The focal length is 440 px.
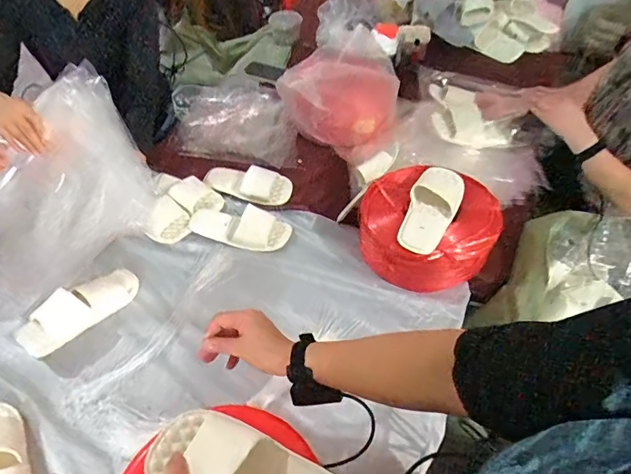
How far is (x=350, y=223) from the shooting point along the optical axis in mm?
1056

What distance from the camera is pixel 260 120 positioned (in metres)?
1.335

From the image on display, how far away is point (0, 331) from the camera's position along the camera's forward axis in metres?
0.911

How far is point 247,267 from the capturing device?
0.984 meters

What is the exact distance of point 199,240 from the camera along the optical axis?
1.045 metres

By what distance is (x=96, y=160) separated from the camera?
31.41 inches

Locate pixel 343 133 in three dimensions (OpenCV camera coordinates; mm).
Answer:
(76, -279, 1190)

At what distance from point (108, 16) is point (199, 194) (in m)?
0.490

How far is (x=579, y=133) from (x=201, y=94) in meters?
1.016

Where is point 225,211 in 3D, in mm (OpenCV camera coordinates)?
(-234, -65, 1144)

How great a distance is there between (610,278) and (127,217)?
1021 millimetres

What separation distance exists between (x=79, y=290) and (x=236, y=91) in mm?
742

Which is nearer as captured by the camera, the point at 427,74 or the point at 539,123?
the point at 539,123

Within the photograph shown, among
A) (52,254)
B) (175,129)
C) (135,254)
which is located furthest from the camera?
(175,129)

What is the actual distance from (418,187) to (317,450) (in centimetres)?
53.5

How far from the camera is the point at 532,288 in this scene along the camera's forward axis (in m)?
0.961

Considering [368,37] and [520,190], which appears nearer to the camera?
[520,190]

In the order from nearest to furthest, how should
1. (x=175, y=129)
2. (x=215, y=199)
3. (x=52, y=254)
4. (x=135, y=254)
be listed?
(x=52, y=254)
(x=135, y=254)
(x=215, y=199)
(x=175, y=129)

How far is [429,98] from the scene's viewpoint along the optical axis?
123.1 cm

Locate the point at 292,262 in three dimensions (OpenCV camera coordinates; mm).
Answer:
(-54, 58, 1013)

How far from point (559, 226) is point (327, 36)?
3.269ft

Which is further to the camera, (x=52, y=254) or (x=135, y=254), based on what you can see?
(x=135, y=254)

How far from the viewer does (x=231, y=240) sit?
104.2 cm
